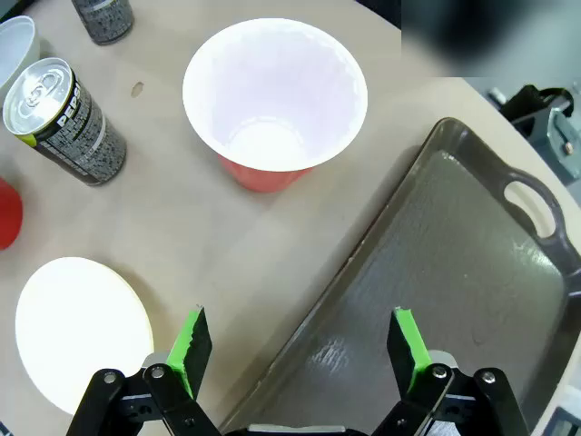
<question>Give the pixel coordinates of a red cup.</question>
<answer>(273, 101)</answer>
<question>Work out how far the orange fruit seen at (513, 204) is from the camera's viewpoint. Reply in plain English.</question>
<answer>I don't see an orange fruit.</answer>
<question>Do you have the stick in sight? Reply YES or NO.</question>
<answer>NO.</answer>
